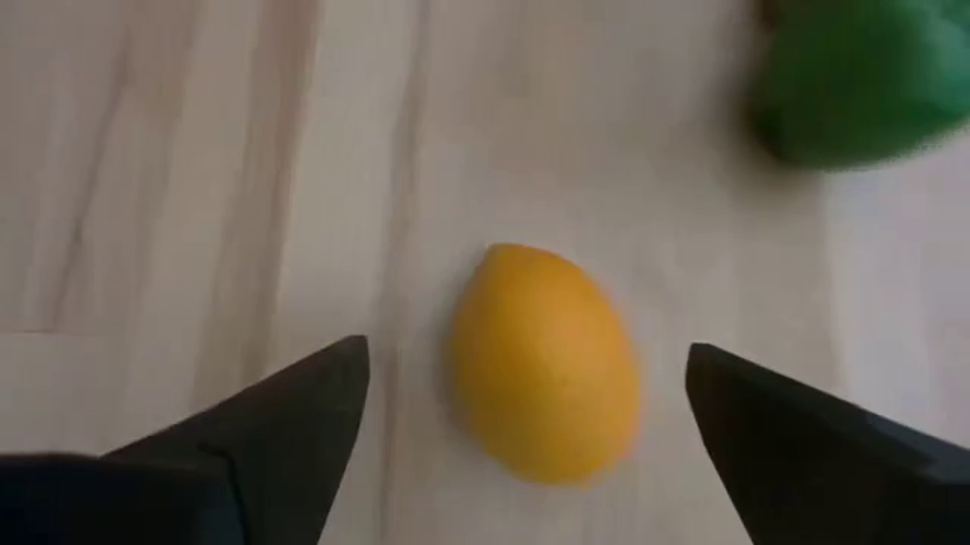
In the direction the gripper is pointing, how far off is the orange lemon near [543, 361]? No need to be exact.
3 cm
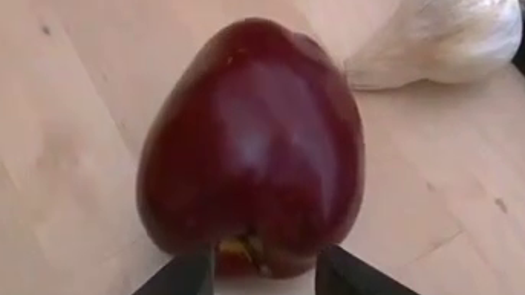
In the direction the gripper is pointing, how far off is the dark red apple near [251, 147]? No need to be exact.
3 cm
